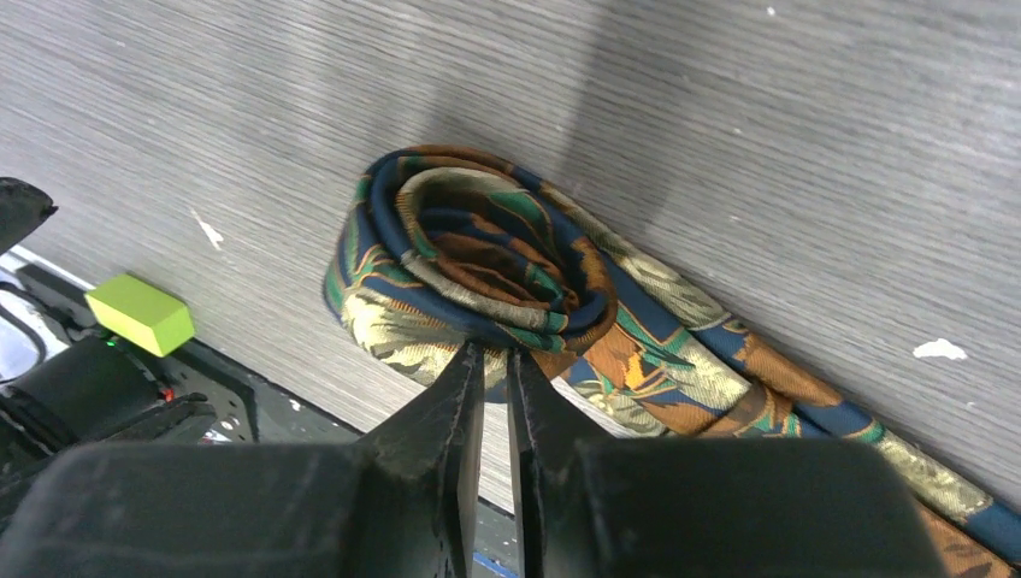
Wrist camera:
Could you tell me whether the green block would fit into a gap 2 centimeters wide? True or false?
Answer:
False.
If I'm looking through this camera, how far away is the green block? (in cm) Reply in plain English.
Answer:
The camera sees the green block at a depth of 28.9 centimeters.
Let me know the length of the green block. (in cm) Reply in plain English.
Answer:
The longest measurement of the green block is around 5.8 centimeters.
